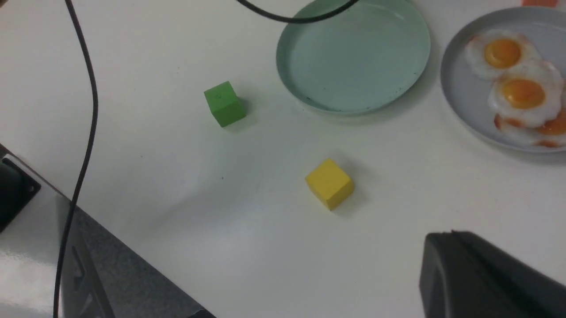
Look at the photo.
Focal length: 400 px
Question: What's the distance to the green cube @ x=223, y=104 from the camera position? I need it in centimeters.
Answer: 47.5

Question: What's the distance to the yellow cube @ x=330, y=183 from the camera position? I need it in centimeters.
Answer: 40.9

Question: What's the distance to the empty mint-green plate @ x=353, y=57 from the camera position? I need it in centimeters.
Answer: 50.5

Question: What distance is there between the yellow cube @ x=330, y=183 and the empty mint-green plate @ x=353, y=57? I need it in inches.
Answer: 7.3

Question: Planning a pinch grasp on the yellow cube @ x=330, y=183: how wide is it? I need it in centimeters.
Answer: 4.5

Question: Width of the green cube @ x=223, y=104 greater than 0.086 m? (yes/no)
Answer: No

